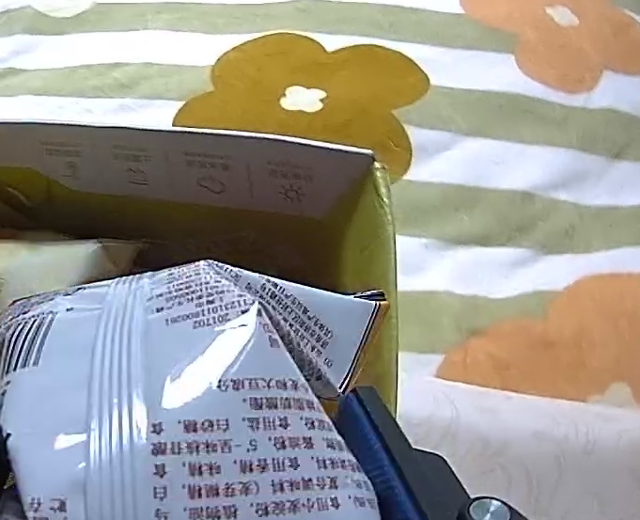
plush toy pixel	plush toy not visible
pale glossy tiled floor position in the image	not in this picture
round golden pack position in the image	round golden pack not visible
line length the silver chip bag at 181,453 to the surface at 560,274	50.3 cm
